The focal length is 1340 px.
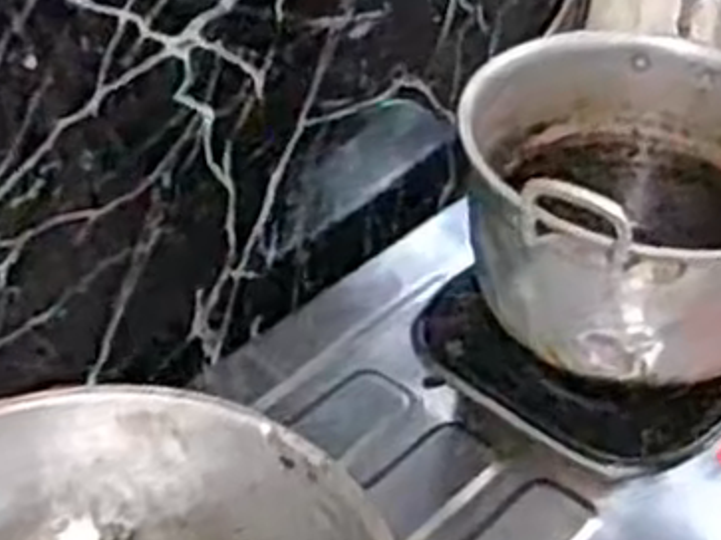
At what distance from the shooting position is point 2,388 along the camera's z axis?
0.76m

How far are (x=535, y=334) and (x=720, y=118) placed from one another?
204mm

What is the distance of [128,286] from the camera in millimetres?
811

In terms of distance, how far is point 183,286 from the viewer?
33.46 inches

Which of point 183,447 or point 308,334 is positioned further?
point 308,334

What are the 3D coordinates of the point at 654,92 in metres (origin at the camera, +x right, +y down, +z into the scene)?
(0.197, -0.119, 0.881)

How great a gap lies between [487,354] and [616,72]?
0.21 metres

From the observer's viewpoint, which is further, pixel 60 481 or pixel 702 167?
pixel 702 167

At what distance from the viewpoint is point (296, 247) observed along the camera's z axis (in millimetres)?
908

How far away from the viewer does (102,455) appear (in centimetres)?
70.6

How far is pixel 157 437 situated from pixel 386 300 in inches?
11.43

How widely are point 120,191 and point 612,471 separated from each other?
331 millimetres

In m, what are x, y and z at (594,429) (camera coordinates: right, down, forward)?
(0.142, 0.097, 0.809)

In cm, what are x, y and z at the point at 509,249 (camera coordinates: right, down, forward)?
(8.7, -1.2, 77.6)

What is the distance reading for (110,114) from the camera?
2.423 feet

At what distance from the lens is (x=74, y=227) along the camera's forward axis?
75.8 centimetres

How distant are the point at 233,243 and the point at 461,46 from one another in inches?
8.92

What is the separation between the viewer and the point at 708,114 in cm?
85.8

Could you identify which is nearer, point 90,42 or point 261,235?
point 90,42

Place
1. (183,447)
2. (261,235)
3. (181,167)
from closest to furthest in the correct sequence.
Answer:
1. (183,447)
2. (181,167)
3. (261,235)

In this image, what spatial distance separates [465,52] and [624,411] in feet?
0.99

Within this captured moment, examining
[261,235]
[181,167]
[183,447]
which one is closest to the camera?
[183,447]

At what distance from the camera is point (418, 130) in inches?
37.46
